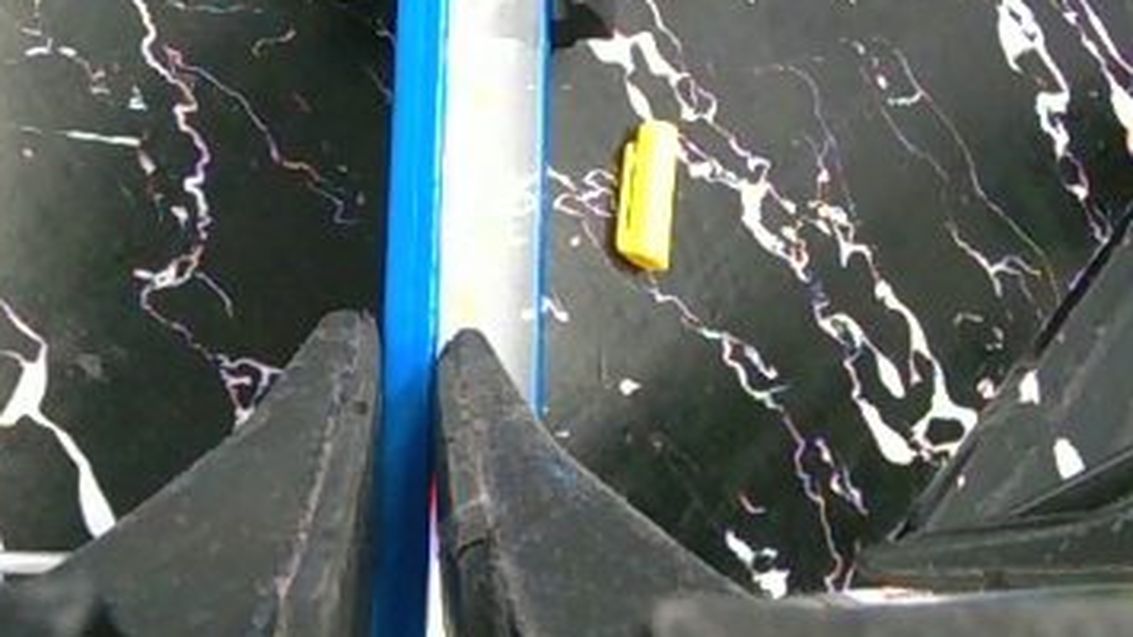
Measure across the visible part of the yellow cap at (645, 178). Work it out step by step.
True size ≈ 4.4 cm
Edge pixels: (638, 272), (650, 123)
Size in pixels = √((650 − 638)² + (272 − 123)²) = 149 px
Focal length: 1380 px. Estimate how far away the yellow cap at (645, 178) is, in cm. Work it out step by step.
Distance = focal length × true size / size in pixels = 1380 × 4.4 / 149 = 40.8 cm
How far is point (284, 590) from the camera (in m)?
0.07
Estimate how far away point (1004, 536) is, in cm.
24.0
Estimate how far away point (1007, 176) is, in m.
0.47
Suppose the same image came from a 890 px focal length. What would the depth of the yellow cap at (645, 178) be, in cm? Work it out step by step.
Distance = focal length × true size / size in pixels = 890 × 4.4 / 149 = 26.3 cm
